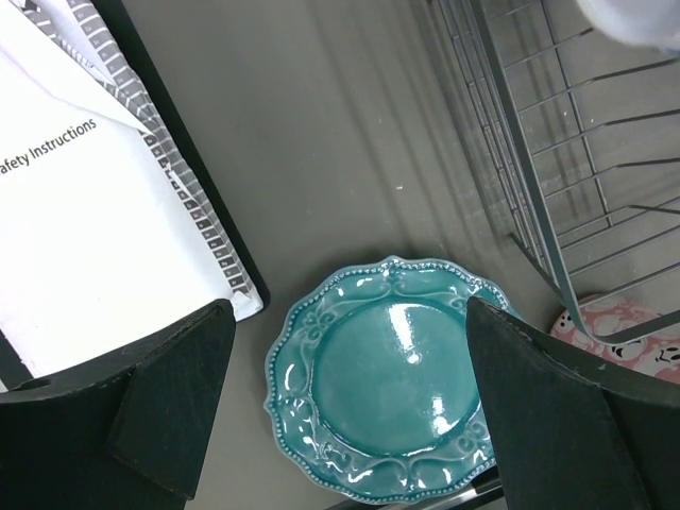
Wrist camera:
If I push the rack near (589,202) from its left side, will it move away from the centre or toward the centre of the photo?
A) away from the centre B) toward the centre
A
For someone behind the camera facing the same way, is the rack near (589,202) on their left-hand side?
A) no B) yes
A
